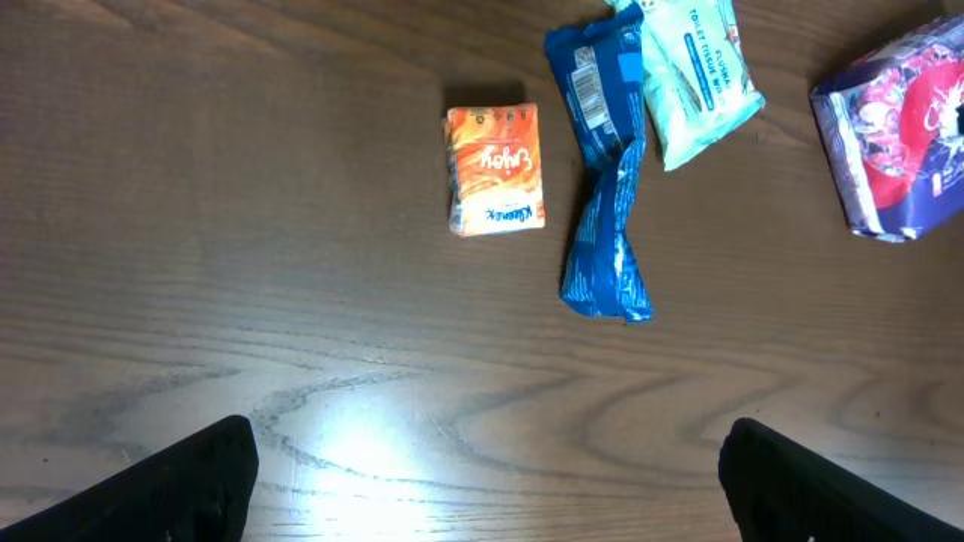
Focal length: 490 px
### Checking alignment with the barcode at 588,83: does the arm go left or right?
right

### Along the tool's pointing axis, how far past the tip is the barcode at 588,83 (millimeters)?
approximately 240 millimeters

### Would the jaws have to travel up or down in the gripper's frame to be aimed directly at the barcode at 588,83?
up

